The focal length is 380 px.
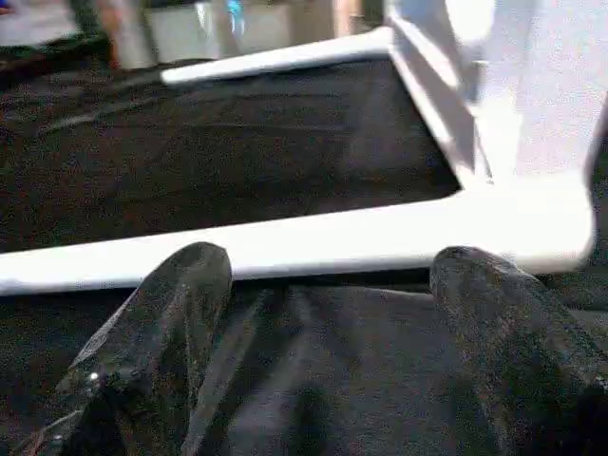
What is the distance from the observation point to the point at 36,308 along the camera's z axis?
0.794 ft

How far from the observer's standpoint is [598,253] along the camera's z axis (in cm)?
20.6

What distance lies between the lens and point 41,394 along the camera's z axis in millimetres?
188

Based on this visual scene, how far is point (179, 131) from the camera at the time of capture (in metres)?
0.471

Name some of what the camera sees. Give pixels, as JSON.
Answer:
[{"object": "corner socket", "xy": [532, 223]}]

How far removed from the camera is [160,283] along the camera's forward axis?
0.079 meters

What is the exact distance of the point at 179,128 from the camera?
0.480 metres

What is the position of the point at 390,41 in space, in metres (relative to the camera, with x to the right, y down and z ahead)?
(0.143, -0.304, 0.587)

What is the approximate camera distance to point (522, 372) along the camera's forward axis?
67 mm

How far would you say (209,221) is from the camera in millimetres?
300

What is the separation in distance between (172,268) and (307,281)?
142 mm

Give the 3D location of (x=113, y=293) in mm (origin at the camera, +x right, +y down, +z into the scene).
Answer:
(-121, 40, 239)
